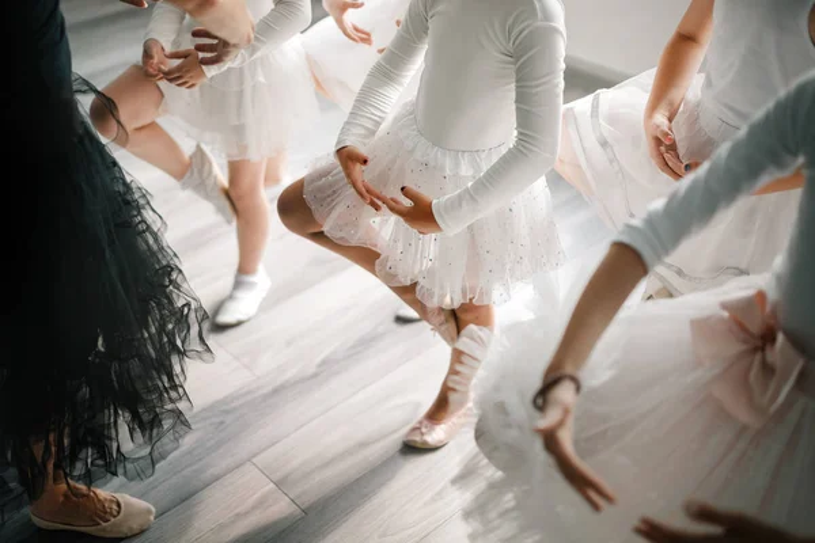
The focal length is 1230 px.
The white tutu skirt at (436, 254) and the white ballet shoe at (113, 527): which is the larger item?
=> the white tutu skirt
Does the white ballet shoe at (113, 527) measure less than 20 cm from side to side?
=> yes
Please report the distance between the lens and the white ballet shoe at (113, 527). Use centimetres.
=> 222 cm
